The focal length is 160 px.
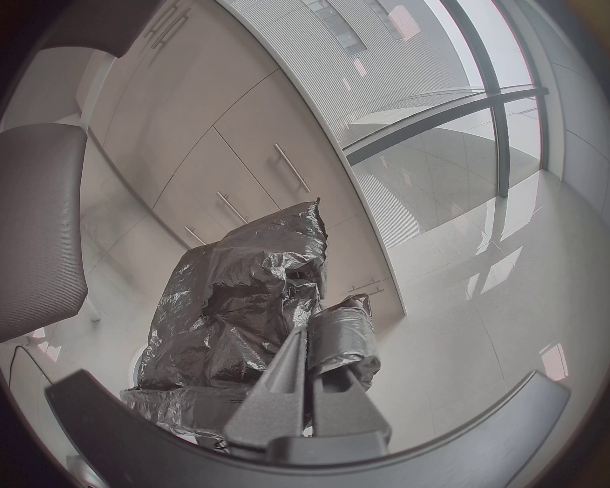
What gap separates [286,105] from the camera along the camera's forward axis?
31.0cm

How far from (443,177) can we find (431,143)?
9.97 inches

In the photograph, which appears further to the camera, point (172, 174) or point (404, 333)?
point (404, 333)

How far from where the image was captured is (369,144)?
0.702 metres

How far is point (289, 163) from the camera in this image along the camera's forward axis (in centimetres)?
38.6

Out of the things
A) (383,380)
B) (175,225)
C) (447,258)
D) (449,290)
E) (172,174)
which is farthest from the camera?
(447,258)

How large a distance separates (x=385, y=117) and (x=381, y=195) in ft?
1.489

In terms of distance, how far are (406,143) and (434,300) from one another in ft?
3.035

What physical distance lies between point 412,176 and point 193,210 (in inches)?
44.77

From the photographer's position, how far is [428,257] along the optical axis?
1006mm

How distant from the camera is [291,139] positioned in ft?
1.189

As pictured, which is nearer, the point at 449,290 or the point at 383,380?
the point at 383,380

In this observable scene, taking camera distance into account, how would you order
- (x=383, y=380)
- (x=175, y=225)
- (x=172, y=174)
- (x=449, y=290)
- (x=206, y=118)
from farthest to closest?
(x=449, y=290), (x=383, y=380), (x=175, y=225), (x=172, y=174), (x=206, y=118)

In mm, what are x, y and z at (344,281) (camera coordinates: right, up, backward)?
(176, -162, -697)

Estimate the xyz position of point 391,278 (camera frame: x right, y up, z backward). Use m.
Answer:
(0.389, -0.150, -0.673)

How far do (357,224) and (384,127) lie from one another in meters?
0.612

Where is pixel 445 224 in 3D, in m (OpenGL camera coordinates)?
(1.108, 0.155, -1.046)

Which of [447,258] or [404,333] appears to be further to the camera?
[447,258]

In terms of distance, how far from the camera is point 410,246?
114.2 centimetres

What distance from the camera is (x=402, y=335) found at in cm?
79.4

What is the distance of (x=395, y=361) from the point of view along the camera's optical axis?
28.31 inches

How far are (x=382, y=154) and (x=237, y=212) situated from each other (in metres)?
0.802

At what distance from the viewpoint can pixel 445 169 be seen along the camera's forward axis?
775 millimetres
